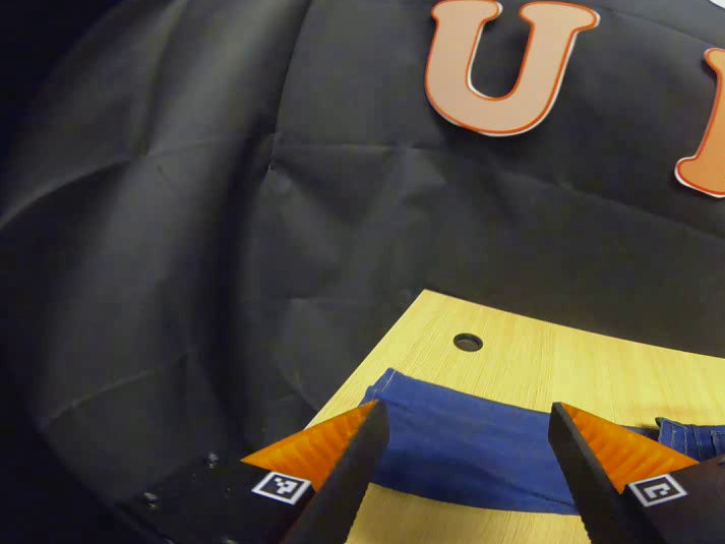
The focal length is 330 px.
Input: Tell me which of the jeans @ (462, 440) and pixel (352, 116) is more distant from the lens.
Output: Pixel (352, 116) is the more distant one.
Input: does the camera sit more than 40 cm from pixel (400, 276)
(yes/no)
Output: yes
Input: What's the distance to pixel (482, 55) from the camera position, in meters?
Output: Looks like 0.411 m.
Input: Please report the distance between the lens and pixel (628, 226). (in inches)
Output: Maybe 16.5 in.
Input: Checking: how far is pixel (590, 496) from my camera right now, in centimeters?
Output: Somewhere near 6.3 cm.
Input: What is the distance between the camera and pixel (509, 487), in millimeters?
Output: The depth is 283 mm.
